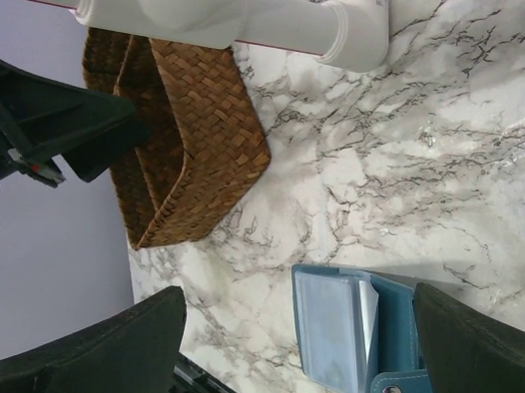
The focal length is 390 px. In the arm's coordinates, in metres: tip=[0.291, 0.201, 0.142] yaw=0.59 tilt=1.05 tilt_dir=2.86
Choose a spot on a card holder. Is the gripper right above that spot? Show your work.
Card holder: at (398, 386)
Where the gripper would land: (464, 252)
Gap right in the image ≈ -0.003 m
Gap up in the image ≈ -0.064 m
Image right, in the arm's axes = (cos(yaw), sin(yaw)) = (cos(0.59), sin(0.59)) = (0.831, 0.556)
Image up, in the arm's axes = (-sin(yaw), cos(yaw)) = (-0.556, 0.831)
Move = gap right × image right + gap up × image up = -0.003 × (0.831, 0.556) + (-0.064) × (-0.556, 0.831) = (0.033, -0.055) m
Target = tip + move = (0.291, 0.201) + (0.033, -0.055) = (0.324, 0.146) m
Length of the move = √(0.033² + (-0.055)²) = 0.064 m
Lined up (within 0.02 m)? 0.064 ≥ 0.02, so no
